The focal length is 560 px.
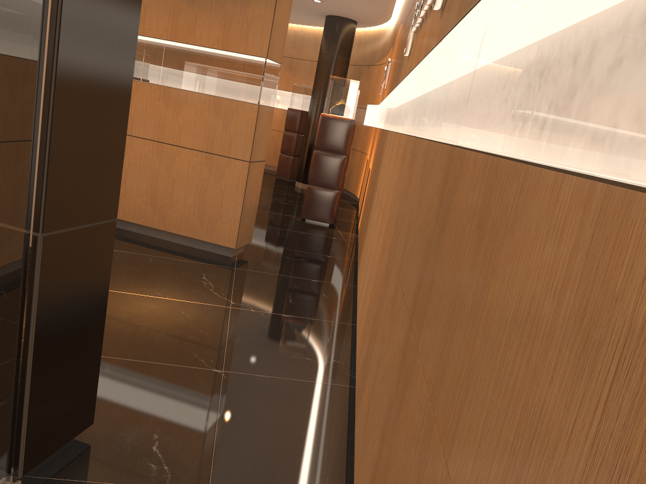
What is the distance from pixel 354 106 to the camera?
749 cm

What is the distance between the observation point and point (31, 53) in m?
1.56

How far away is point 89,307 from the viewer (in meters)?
2.10

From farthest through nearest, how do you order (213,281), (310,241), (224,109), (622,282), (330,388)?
1. (310,241)
2. (224,109)
3. (213,281)
4. (330,388)
5. (622,282)

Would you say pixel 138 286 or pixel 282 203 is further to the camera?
pixel 282 203

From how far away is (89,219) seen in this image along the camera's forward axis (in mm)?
1969

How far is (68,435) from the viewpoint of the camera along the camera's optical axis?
216 centimetres

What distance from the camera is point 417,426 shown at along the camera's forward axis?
1.23m

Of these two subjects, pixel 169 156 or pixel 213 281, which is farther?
pixel 169 156

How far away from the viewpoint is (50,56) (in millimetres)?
1634

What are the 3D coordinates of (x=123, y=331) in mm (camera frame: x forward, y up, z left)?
(3337, -536, 1187)

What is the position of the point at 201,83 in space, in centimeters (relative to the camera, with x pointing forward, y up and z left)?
(508, 144, 110)

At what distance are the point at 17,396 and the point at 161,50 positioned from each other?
13.1 ft

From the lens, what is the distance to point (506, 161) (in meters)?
0.95

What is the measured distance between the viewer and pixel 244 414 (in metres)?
2.71

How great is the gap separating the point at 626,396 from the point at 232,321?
3.50 meters

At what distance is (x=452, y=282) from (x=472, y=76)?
23.4 inches

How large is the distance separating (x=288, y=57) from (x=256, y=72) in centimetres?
825

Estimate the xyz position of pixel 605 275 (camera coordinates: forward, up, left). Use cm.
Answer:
(53, -3, -27)

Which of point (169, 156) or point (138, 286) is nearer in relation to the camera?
point (138, 286)

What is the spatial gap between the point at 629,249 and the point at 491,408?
36 centimetres

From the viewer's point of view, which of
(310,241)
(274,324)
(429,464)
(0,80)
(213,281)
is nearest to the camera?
(429,464)

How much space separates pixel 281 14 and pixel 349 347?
119 inches
